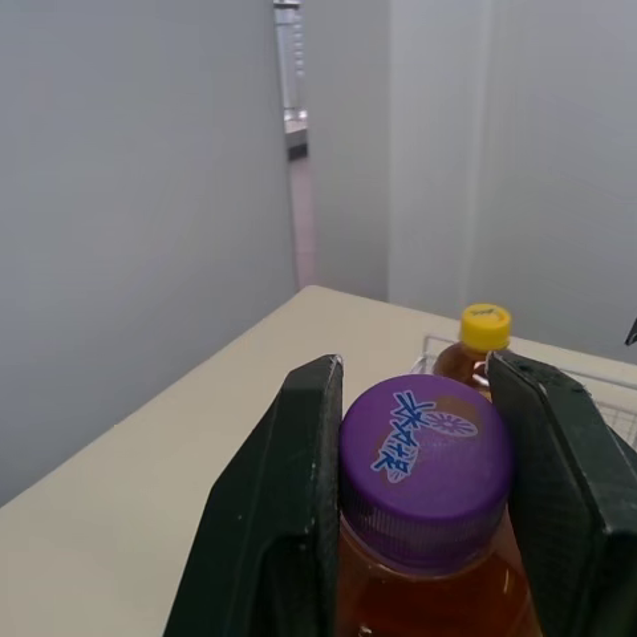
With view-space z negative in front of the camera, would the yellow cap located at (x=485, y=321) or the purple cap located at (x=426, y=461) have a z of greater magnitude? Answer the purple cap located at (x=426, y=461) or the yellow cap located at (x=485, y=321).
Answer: the yellow cap
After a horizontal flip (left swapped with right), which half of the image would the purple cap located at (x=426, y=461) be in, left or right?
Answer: left
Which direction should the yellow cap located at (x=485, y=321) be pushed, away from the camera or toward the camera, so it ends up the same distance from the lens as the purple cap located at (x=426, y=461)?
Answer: toward the camera
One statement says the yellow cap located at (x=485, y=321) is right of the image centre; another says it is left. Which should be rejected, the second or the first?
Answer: the second
